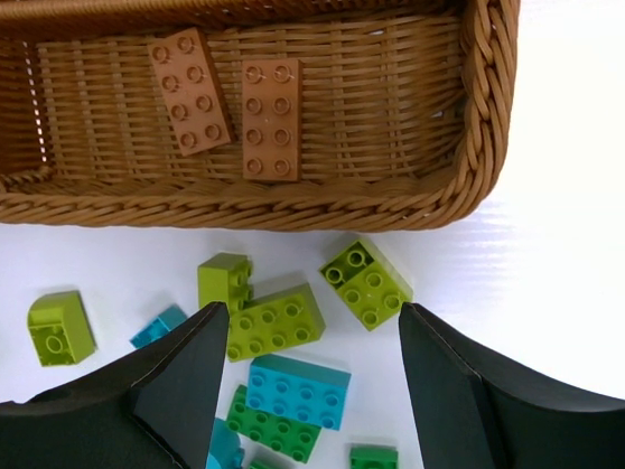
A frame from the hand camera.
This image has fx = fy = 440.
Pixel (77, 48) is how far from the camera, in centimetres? Pixel (77, 48) sits about 27.0 centimeters away.
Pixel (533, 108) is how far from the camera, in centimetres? Pixel (533, 108) sits about 22.3 centimeters away.
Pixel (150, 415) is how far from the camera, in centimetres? Pixel (150, 415) sits about 8.0 centimeters away.
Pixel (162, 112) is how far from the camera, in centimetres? Pixel (162, 112) sits about 26.5 centimeters away.
